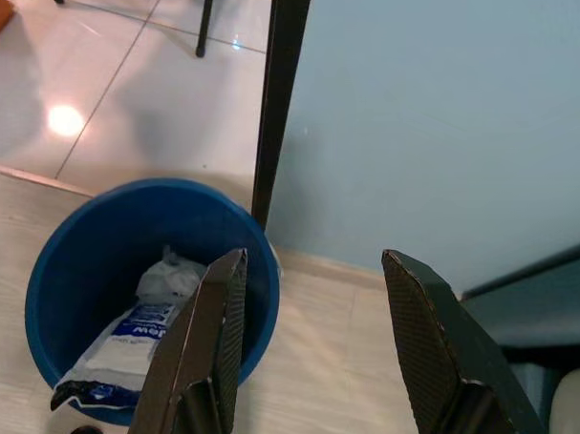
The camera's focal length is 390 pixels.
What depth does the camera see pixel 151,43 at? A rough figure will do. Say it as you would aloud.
one hundred centimetres
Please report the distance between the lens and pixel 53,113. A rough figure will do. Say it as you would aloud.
eighty-nine centimetres
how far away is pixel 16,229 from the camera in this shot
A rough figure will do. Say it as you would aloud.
seventy-nine centimetres
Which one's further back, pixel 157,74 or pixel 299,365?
pixel 157,74
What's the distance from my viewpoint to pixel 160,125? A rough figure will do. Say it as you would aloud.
ninety-one centimetres
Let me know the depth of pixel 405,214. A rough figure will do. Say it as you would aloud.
fifty-three centimetres
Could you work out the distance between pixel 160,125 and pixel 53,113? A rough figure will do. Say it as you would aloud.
twenty-four centimetres
